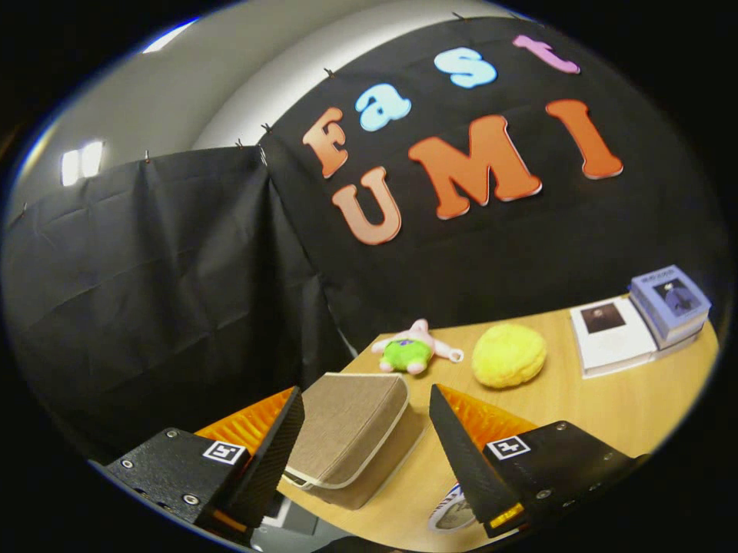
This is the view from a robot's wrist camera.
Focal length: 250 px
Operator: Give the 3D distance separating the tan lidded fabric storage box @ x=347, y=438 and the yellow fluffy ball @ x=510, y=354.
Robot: It comes to 334 millimetres.
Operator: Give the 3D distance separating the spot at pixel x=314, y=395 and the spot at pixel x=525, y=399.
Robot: It comes to 399 millimetres.
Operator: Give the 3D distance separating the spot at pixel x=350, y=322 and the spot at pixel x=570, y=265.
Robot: It comes to 1023 millimetres.
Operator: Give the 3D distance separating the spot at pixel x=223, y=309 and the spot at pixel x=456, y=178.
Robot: It comes to 1031 millimetres.
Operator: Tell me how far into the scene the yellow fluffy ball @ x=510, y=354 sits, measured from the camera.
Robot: The depth is 402 millimetres.
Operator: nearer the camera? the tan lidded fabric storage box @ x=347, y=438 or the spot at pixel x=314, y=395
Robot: The tan lidded fabric storage box @ x=347, y=438 is in front.
